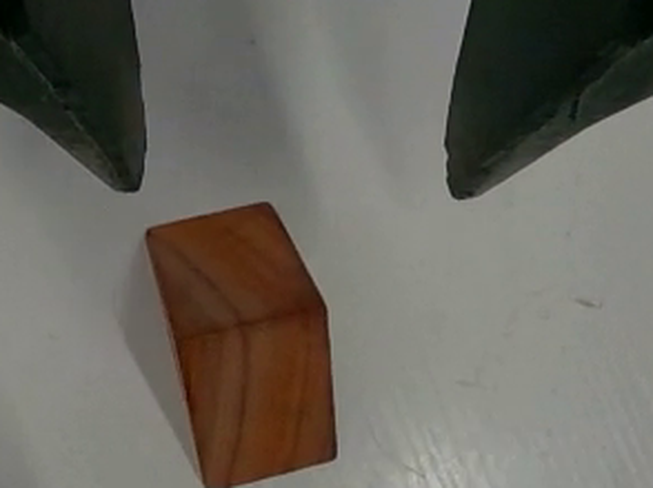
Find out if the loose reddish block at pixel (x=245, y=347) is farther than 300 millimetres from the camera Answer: No.
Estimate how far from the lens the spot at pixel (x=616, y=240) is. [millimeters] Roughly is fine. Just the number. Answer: 213
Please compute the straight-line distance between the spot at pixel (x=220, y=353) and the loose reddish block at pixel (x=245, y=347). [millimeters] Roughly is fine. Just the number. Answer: 5
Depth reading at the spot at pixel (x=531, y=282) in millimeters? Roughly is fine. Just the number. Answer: 206
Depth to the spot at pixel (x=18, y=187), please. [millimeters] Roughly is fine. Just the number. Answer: 190
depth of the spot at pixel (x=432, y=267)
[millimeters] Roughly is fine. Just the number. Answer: 203
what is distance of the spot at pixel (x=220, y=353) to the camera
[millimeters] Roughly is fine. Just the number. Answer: 163
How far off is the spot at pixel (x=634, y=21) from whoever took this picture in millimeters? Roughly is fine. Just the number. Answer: 80
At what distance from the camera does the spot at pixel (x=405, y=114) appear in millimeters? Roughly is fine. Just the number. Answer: 210
